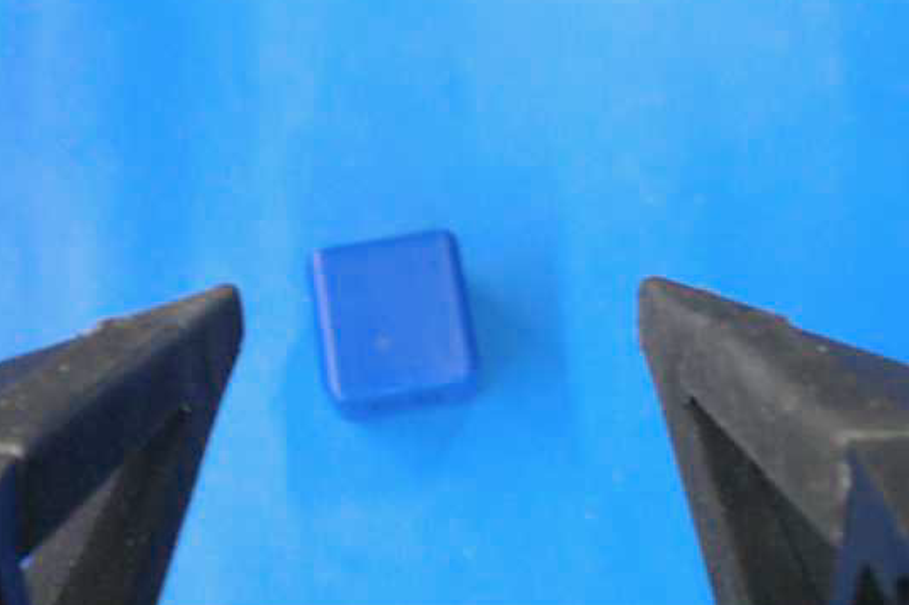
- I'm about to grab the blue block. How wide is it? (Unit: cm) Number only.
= 3.7
